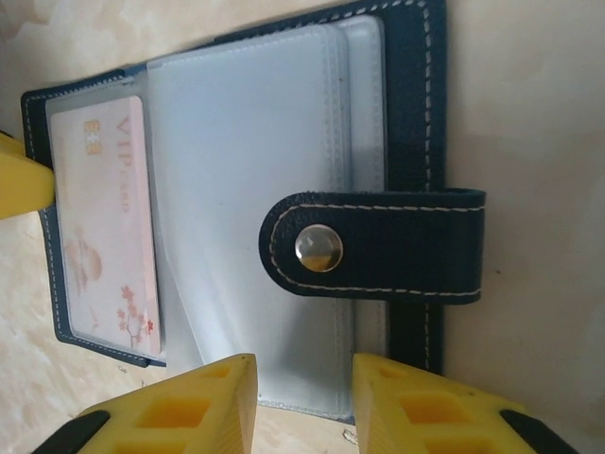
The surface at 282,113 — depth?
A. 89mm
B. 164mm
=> A.
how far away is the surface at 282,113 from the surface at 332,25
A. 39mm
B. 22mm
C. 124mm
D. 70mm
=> B.
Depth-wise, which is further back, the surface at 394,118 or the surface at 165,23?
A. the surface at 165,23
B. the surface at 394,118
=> A.
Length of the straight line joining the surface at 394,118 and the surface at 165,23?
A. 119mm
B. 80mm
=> B.
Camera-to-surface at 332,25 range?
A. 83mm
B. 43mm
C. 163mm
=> A.
